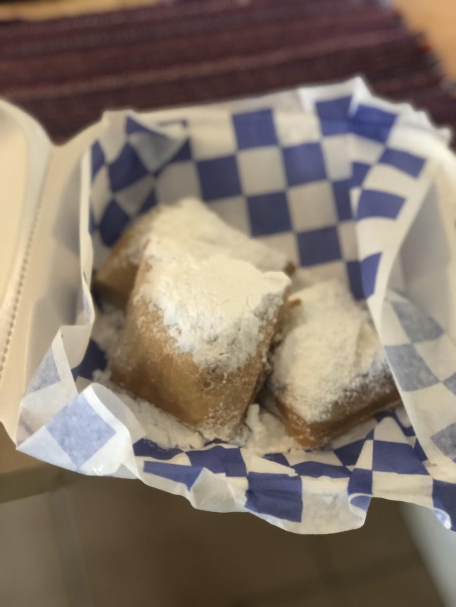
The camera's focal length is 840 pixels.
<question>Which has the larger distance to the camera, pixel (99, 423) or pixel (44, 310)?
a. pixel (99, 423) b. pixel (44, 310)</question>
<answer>b</answer>
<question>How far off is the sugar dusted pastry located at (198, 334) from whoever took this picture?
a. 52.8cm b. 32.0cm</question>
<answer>b</answer>
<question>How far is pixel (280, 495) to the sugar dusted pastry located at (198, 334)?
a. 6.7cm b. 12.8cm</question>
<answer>a</answer>
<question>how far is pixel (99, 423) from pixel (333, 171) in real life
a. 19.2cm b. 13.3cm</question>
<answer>a</answer>
